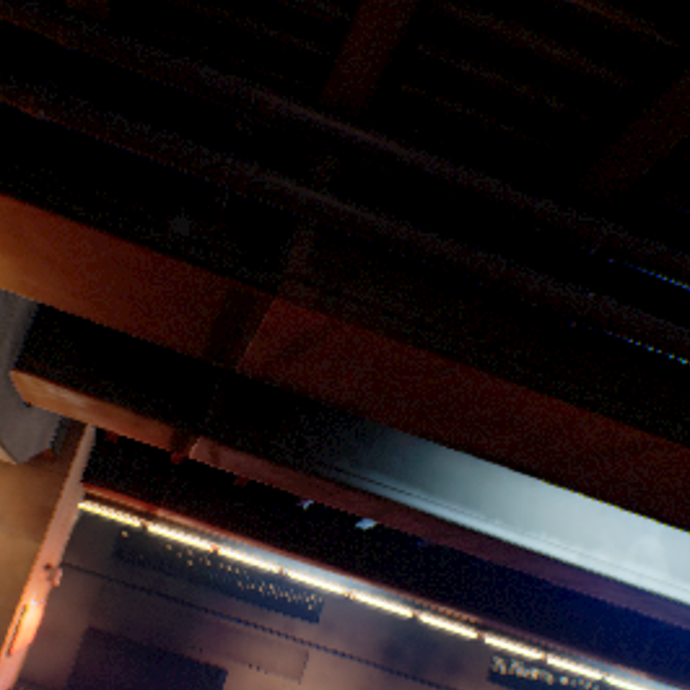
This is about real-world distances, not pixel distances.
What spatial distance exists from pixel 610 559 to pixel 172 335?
7.52m

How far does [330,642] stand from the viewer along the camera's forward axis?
41.9 m

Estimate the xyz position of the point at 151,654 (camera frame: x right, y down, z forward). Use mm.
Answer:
(-10172, 16322, 41122)

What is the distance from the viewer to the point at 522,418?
6.54 meters

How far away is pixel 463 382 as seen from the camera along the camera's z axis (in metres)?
6.16

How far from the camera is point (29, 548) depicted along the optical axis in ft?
54.4

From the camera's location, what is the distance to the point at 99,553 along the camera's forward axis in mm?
40041

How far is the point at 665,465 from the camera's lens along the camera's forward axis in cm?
662

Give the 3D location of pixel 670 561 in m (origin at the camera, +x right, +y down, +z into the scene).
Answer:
(4.49, 3.10, 11.87)

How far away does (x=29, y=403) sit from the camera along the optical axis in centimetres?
1216

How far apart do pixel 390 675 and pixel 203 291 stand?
40549 mm

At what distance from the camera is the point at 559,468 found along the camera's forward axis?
7482 millimetres

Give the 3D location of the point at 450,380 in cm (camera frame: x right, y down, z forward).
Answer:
(74, 29, 619)

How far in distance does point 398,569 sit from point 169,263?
18030 millimetres

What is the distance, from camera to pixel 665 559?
11862mm

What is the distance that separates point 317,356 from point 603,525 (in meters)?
6.90
